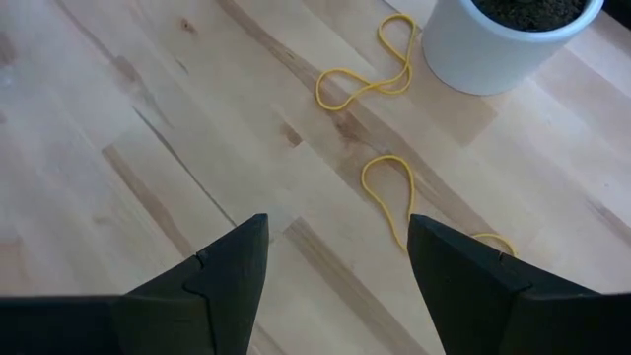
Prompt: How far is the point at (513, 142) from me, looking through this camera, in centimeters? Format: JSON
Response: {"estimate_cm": 25.6}

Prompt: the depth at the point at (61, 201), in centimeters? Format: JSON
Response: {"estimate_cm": 25.9}

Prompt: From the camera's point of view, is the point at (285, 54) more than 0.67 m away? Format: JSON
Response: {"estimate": false}

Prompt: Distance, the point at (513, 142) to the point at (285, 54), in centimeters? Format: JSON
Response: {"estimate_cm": 20.3}

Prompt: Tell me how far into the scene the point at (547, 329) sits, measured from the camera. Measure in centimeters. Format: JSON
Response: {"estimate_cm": 5.3}

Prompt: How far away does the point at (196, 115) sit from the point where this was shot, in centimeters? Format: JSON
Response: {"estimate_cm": 27.1}

